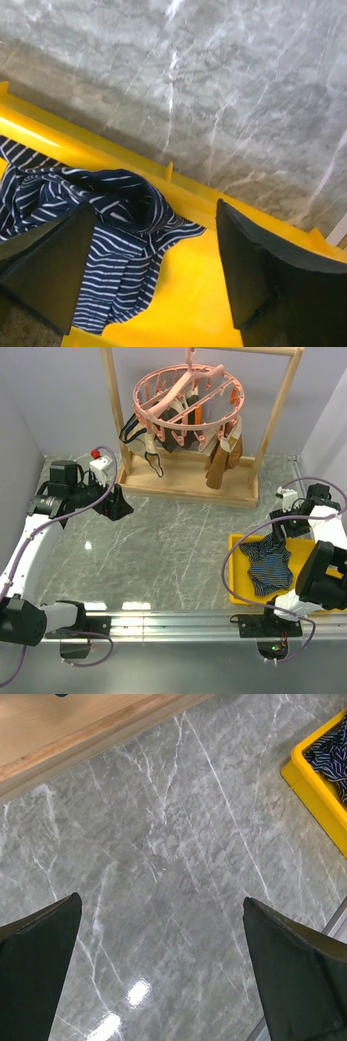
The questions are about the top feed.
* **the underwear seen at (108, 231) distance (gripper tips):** 0.060 m.
